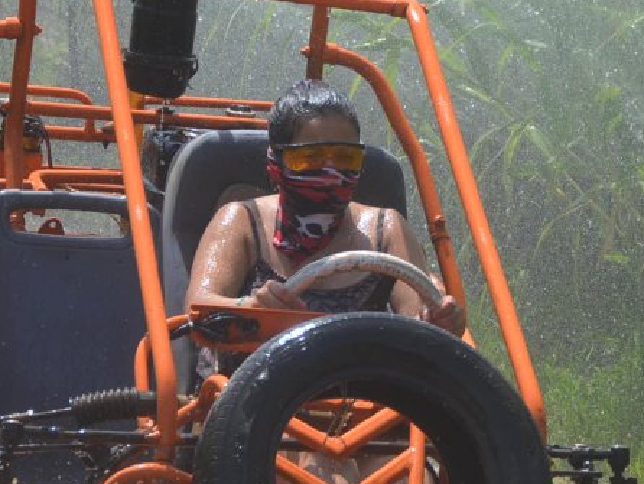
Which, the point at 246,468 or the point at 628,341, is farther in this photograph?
the point at 628,341

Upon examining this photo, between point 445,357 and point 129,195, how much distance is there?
1.02m

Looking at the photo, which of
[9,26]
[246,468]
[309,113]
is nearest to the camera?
[246,468]

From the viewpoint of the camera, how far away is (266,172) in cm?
873

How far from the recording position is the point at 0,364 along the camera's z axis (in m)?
9.18

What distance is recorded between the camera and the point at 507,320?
7.61 m

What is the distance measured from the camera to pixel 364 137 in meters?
16.8

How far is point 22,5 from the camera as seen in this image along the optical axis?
954 centimetres

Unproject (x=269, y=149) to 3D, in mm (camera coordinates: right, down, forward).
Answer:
(-111, -195, 8131)

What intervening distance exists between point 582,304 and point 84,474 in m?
4.48

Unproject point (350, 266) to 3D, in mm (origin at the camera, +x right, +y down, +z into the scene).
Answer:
(53, 46, 7289)

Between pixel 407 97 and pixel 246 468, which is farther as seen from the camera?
pixel 407 97

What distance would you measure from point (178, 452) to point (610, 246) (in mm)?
5028

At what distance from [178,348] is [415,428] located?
141 centimetres

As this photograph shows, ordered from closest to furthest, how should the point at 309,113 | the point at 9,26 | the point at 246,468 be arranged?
the point at 246,468 → the point at 309,113 → the point at 9,26

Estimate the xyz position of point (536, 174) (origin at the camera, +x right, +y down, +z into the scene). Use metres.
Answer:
(0.73, -0.23, 13.13)

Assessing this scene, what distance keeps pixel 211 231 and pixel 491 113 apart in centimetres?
625

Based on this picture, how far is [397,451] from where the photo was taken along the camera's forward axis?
728cm

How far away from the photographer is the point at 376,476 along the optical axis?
23.1 feet

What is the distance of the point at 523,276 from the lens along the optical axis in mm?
14001

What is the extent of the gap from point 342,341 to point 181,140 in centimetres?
319

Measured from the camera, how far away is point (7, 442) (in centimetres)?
705

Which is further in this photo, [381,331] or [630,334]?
[630,334]
